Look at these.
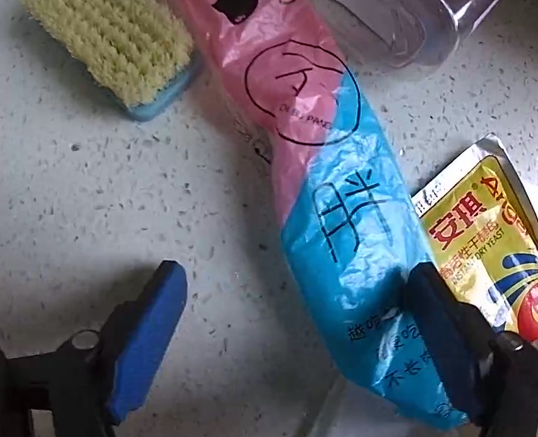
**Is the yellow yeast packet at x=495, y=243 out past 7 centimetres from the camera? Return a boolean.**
True

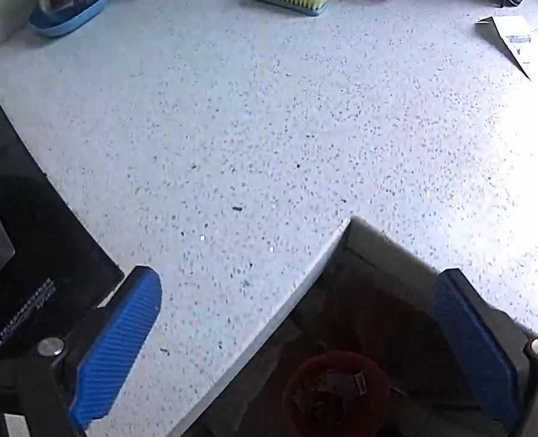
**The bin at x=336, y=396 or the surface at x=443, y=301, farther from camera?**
The bin at x=336, y=396

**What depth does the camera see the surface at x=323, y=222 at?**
Roughly 25.8 centimetres

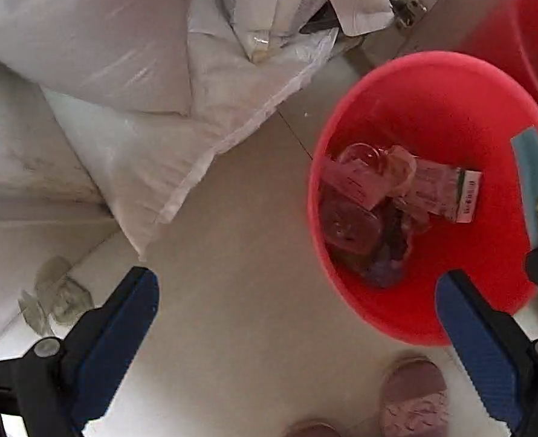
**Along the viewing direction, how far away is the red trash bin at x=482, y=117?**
Roughly 28.5 centimetres

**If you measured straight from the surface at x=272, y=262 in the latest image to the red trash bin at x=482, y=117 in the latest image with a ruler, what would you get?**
Roughly 31.1 centimetres

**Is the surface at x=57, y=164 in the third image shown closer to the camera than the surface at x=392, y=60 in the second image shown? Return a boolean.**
True

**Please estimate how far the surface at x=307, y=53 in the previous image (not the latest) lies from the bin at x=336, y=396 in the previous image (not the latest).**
Roughly 78.2 centimetres

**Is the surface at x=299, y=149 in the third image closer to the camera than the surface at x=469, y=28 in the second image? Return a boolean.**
False

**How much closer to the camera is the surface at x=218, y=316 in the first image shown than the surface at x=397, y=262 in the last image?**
28.3 centimetres

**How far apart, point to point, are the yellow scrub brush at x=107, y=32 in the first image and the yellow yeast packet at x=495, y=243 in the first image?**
Roughly 15.1 centimetres

